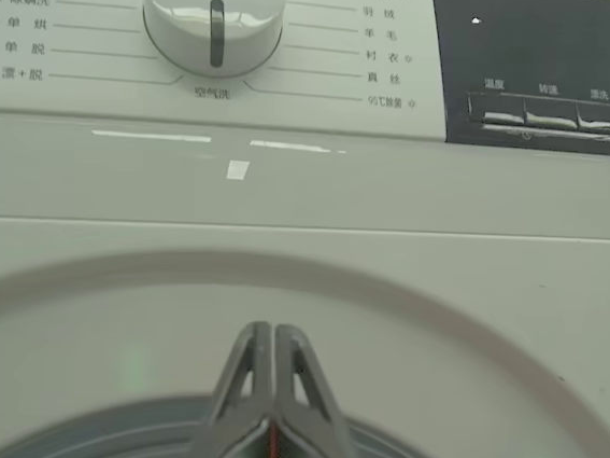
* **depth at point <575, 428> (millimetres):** 212
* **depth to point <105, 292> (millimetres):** 168
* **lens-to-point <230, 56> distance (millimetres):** 170
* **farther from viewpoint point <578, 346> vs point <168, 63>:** point <578, 346>
